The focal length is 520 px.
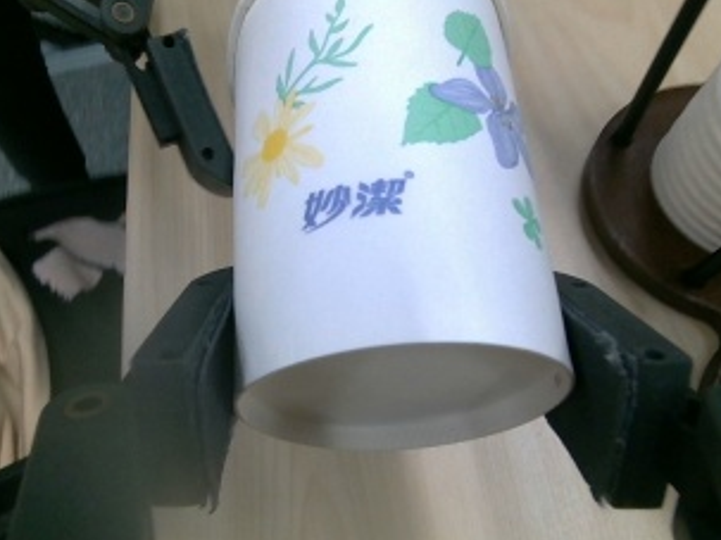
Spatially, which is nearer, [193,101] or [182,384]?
[182,384]

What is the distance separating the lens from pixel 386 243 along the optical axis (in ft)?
0.222

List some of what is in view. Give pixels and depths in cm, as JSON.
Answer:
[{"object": "cup", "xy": [396, 227], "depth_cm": 6.8}]

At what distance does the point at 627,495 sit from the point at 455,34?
7.3 cm

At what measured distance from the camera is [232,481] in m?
0.181

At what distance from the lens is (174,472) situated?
7.1 centimetres

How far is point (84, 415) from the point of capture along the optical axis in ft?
0.205

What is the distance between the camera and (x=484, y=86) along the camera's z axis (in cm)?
8.0

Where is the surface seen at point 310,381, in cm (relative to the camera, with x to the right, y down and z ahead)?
(-0.7, 1.6, 7.4)

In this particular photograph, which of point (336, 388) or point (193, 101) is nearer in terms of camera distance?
point (336, 388)

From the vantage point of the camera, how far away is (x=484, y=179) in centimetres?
7.4

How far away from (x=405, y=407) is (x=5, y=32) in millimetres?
401

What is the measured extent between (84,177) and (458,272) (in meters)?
0.497

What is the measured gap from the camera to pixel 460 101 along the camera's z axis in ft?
0.251

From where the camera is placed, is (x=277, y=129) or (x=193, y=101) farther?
(x=193, y=101)

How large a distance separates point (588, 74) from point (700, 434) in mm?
224

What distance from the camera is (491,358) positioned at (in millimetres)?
71

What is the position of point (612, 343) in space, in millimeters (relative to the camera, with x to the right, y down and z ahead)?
(36, 11, 75)
